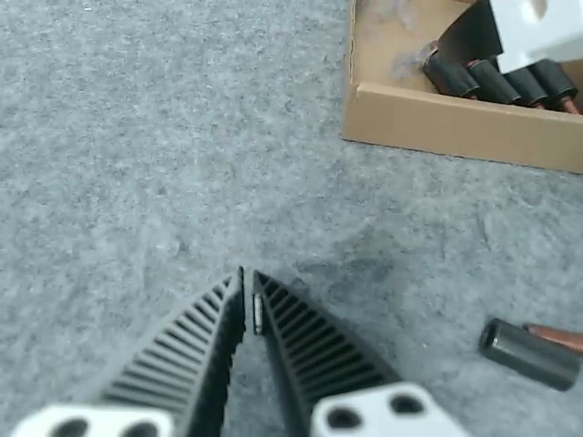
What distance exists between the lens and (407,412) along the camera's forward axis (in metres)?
0.076

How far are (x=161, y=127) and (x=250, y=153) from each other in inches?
1.96

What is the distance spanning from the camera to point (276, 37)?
0.834ft

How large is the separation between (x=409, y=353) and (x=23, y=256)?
17.2 centimetres

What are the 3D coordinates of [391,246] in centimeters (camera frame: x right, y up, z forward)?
(4.7, -1.1, 19.1)

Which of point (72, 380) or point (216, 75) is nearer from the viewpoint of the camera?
point (72, 380)

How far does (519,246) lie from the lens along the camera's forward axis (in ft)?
0.633

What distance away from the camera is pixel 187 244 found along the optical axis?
188 mm

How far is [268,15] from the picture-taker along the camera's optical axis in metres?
0.266

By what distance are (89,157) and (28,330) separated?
0.285ft

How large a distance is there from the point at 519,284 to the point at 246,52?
193mm

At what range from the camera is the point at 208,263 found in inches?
7.25

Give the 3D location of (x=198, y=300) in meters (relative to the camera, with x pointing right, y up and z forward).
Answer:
(-0.025, -0.022, 0.113)

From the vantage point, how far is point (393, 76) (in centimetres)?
24.7

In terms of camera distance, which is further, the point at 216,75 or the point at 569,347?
the point at 216,75

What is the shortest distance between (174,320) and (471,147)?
0.173 meters

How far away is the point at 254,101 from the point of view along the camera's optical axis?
229 millimetres

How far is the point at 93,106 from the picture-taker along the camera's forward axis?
223mm

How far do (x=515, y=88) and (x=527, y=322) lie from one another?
12.8cm

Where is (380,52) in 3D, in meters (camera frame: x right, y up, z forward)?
(0.056, 0.106, 0.257)
